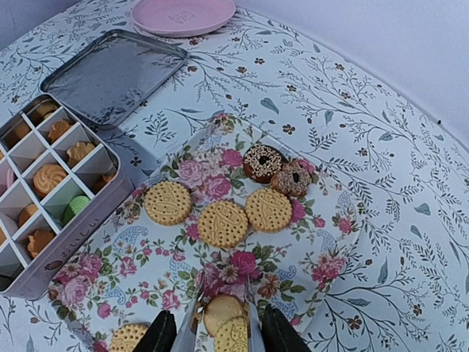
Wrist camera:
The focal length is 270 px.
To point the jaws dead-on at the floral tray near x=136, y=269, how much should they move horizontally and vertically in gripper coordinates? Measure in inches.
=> left 3.0 in and down 3.6 in
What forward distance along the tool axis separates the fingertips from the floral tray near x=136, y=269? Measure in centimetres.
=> ~12.4 cm
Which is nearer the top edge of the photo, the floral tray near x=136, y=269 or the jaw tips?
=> the floral tray near x=136, y=269
